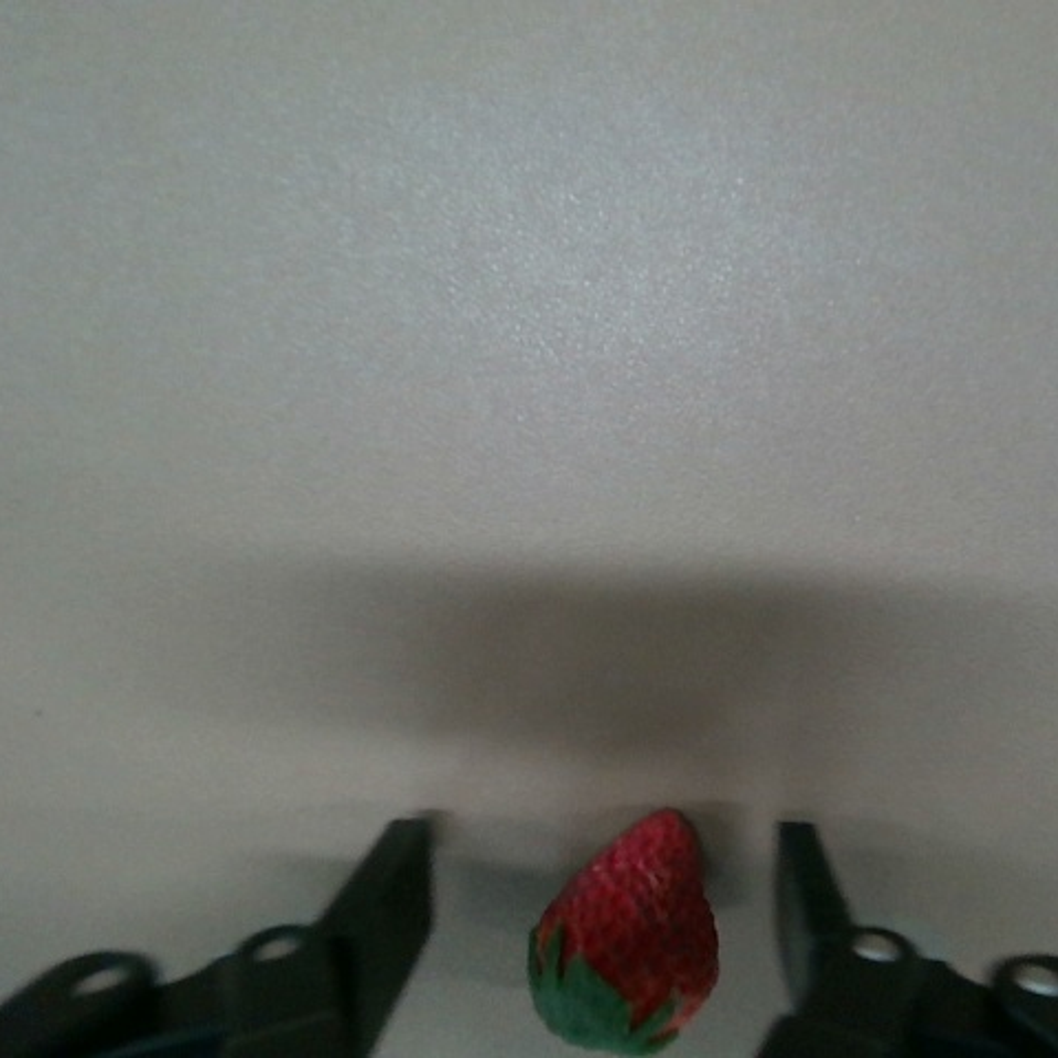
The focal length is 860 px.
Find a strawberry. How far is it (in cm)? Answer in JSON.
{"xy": [627, 937], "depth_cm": 13.5}
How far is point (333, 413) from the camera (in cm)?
14.6
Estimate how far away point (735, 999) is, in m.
0.159
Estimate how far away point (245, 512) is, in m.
0.147
